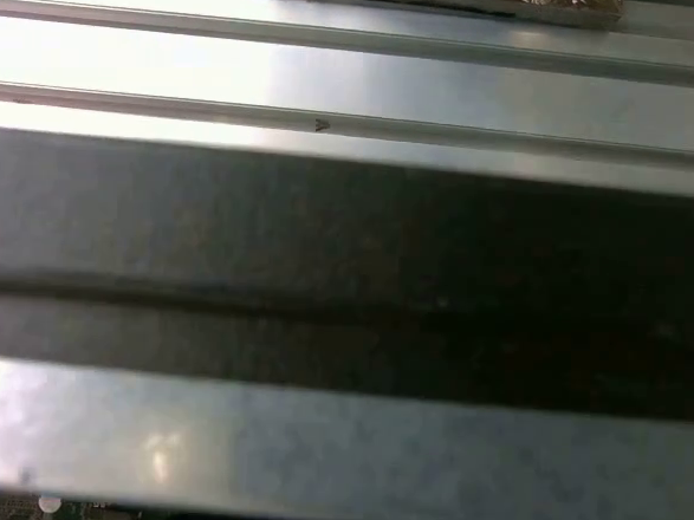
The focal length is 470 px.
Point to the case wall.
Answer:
(345, 280)

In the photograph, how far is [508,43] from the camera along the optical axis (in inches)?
8.41

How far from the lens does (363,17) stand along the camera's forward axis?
0.697 feet

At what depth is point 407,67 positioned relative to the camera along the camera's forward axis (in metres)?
0.212

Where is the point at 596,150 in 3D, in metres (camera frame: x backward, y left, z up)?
(-0.213, -0.113, 0.050)

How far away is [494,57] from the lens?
0.710 ft

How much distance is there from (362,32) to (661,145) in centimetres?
14.5

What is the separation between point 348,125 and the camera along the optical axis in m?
0.213

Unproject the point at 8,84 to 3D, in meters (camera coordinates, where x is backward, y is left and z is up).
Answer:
(-0.202, 0.148, 0.077)

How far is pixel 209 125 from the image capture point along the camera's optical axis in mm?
208

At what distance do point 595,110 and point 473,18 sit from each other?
70 millimetres

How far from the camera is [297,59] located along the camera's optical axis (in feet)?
0.692

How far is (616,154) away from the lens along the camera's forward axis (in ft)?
0.699

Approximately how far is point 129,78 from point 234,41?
5.0 cm

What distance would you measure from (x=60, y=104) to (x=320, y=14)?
0.124m
